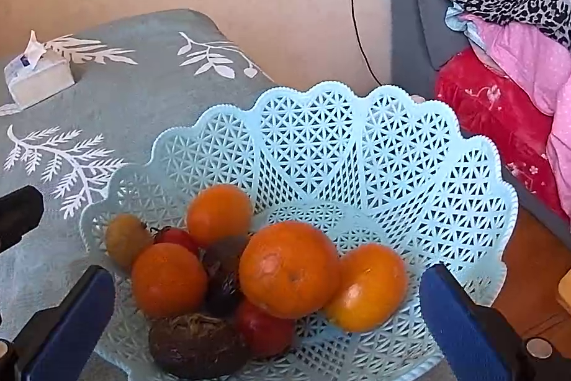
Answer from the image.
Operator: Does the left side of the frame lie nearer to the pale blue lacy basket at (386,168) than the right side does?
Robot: no
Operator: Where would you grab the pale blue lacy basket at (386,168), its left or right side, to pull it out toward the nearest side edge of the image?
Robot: right
